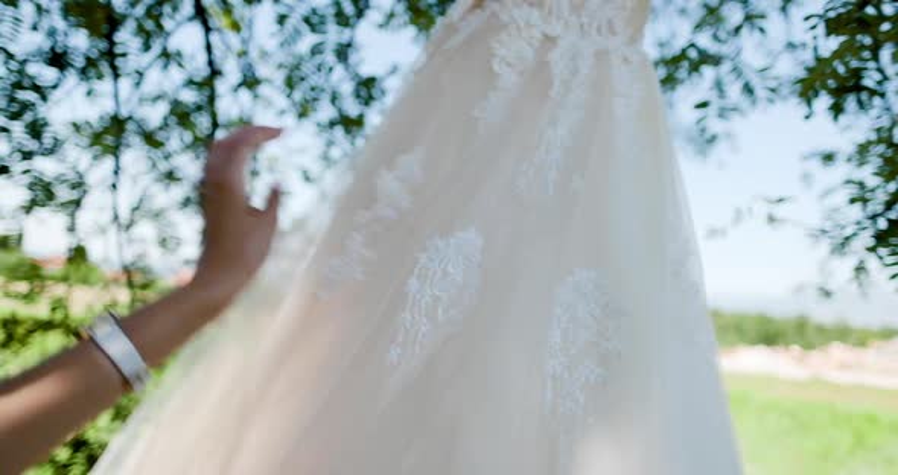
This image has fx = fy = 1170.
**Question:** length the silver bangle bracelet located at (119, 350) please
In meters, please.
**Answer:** 0.063 meters

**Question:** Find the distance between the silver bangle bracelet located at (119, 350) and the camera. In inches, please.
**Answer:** 34.9 inches

